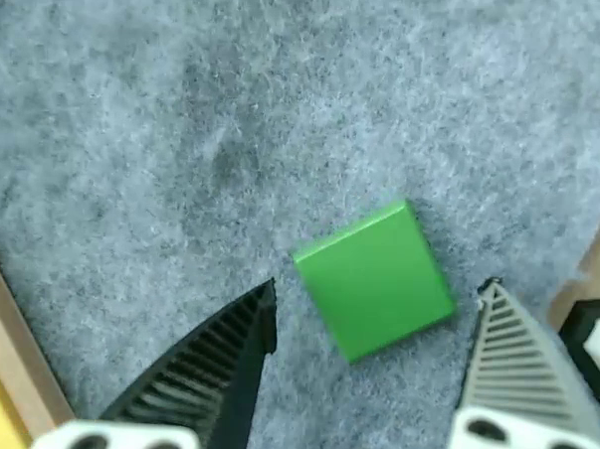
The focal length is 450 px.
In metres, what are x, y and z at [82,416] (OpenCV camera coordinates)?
(-0.071, 0.063, 0.147)

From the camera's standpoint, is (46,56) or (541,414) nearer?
(541,414)

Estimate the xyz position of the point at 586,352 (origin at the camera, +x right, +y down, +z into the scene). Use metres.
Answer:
(0.083, 0.037, 0.130)

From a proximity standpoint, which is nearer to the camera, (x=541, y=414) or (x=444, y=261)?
(x=541, y=414)

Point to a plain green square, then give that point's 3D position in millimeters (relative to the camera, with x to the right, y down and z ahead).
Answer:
(373, 278), at (21, 15, 126)

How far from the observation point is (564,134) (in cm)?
12.4

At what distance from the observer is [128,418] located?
0.262ft

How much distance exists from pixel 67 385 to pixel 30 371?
1.3 cm

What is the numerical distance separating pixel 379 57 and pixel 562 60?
0.050 m

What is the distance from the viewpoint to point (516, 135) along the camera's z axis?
0.414ft

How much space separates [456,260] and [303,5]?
86mm

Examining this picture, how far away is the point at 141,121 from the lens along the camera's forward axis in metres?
0.133

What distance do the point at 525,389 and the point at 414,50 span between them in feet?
0.303

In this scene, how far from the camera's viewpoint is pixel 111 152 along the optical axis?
0.136m

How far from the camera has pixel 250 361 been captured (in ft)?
0.348

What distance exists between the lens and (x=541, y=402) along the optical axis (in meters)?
0.080

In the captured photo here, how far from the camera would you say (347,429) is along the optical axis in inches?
5.51
